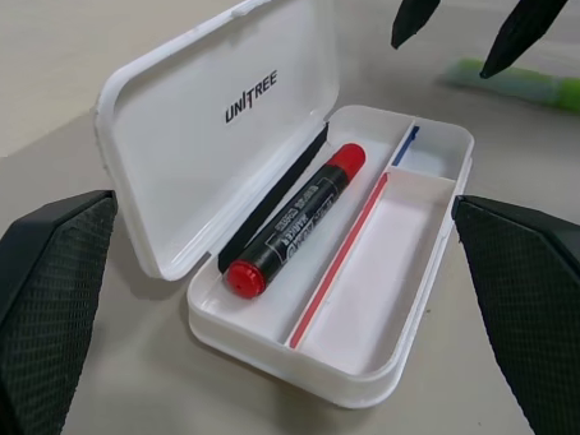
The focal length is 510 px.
gripper opening for the red marker at (300, 217) ... 1.6 cm
the red marker at (300, 217) depth from viewpoint ... 23.1 cm
